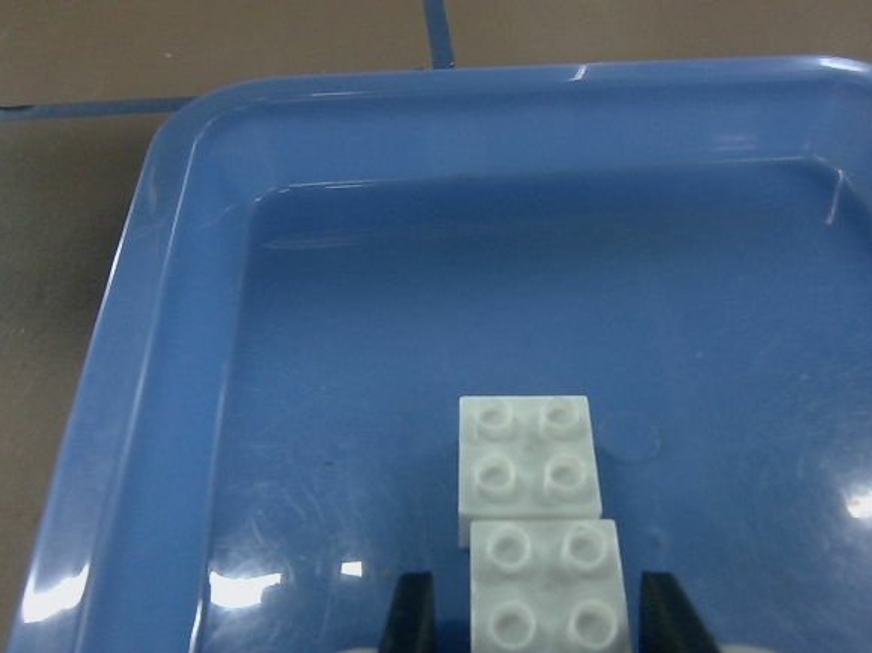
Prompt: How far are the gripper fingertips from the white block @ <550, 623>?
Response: 24 mm

